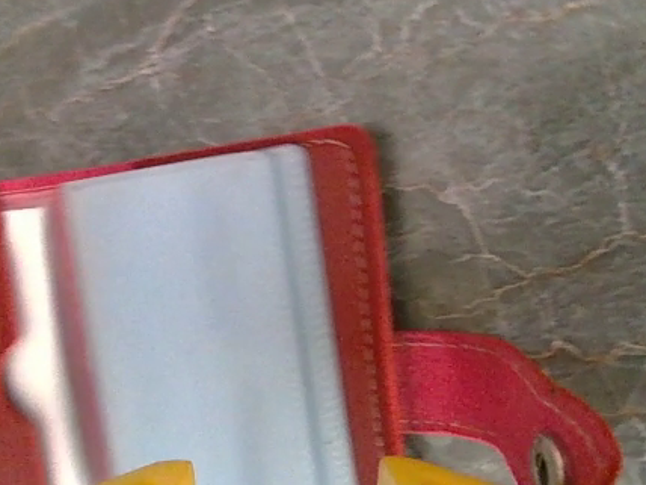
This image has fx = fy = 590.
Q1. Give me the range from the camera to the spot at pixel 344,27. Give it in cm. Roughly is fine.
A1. I'd estimate 11 centimeters.

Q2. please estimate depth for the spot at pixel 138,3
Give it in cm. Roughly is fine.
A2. 13 centimeters or so.

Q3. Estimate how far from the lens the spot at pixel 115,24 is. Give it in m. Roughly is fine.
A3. The spot at pixel 115,24 sits about 0.14 meters away.

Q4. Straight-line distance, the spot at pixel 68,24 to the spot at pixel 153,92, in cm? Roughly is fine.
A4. 3 centimeters

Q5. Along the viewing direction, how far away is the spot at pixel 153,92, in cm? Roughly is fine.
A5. Maybe 13 centimeters.

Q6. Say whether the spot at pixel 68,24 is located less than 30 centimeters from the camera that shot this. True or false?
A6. True

